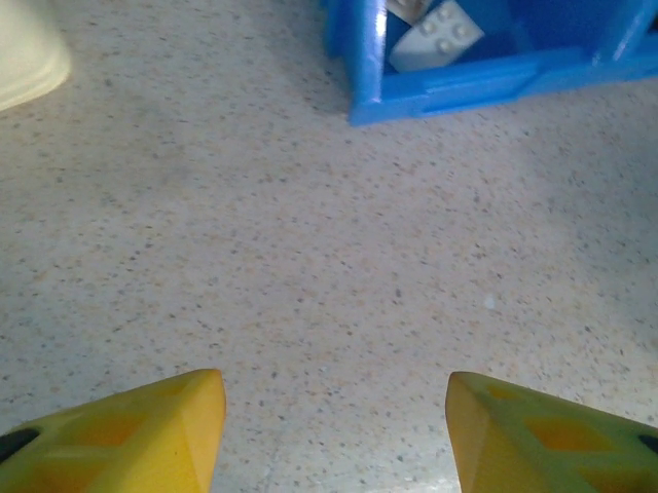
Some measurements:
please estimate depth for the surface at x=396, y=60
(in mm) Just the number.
265
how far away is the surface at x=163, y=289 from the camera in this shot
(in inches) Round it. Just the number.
10
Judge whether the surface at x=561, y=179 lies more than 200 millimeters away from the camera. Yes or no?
yes
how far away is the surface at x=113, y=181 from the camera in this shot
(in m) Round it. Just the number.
0.25
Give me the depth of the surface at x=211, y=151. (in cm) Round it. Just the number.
26
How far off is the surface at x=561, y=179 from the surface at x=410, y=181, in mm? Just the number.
111
